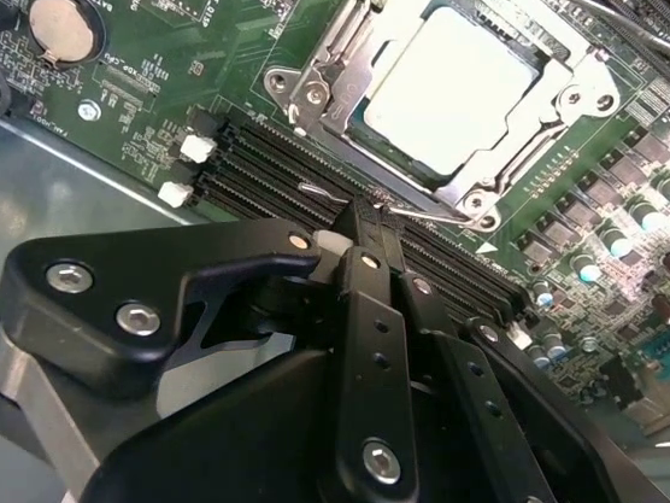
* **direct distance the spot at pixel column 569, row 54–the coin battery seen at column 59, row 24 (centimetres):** 16.1
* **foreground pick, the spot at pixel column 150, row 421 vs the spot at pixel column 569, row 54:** spot at pixel column 150, row 421
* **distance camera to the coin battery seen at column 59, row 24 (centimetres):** 14.9
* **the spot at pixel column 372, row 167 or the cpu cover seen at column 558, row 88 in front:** cpu cover seen at column 558, row 88
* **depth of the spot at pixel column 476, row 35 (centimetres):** 14.2
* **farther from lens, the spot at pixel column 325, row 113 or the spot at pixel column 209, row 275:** spot at pixel column 325, row 113
